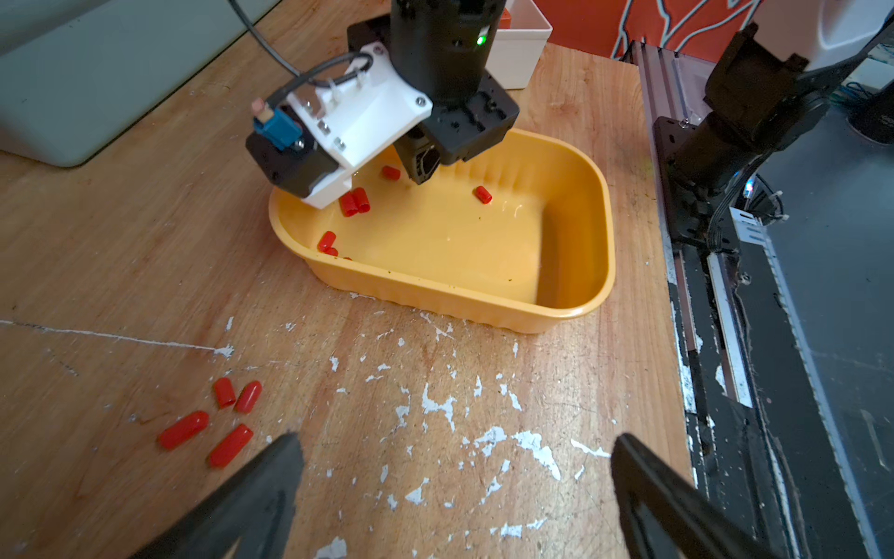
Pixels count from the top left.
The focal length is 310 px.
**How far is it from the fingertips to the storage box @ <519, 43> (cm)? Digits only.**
42.4

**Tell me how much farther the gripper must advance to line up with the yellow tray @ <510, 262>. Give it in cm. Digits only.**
19.8

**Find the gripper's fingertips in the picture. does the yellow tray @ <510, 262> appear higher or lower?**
higher

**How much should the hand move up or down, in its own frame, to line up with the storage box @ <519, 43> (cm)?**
up 14.6

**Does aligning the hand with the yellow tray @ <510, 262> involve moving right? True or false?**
true

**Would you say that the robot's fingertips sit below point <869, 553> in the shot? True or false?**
false

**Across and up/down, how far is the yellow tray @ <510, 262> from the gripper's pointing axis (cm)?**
right 5.4, down 3.6

